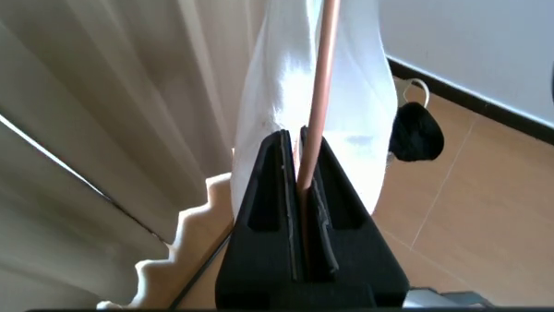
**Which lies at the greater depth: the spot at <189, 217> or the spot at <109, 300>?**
The spot at <189, 217>.

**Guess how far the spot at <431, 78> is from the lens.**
1.583 m.

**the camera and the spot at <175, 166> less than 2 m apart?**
Yes.

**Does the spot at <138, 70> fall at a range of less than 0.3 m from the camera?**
No.

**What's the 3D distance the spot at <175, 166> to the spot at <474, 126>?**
1.432 m.

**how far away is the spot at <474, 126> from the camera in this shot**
1.518 m.

